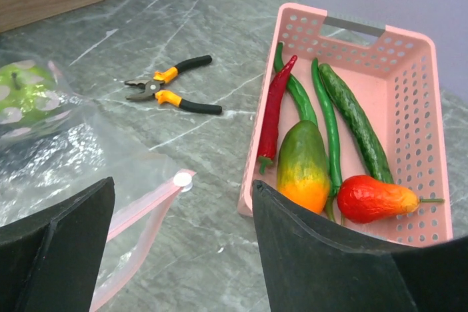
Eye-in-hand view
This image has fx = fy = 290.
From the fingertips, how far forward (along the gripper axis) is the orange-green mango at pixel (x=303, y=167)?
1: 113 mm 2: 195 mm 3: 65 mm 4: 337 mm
1: 113 mm
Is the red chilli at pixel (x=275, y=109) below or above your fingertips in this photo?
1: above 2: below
1: above
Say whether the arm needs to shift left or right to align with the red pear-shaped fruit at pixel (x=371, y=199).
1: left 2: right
2: right
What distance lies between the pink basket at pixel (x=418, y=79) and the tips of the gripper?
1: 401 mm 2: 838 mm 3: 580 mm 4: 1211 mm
1: 401 mm
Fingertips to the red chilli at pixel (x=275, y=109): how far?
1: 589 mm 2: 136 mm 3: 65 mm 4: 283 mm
4: 283 mm
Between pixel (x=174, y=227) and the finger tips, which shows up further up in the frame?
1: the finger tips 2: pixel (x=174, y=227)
1: the finger tips
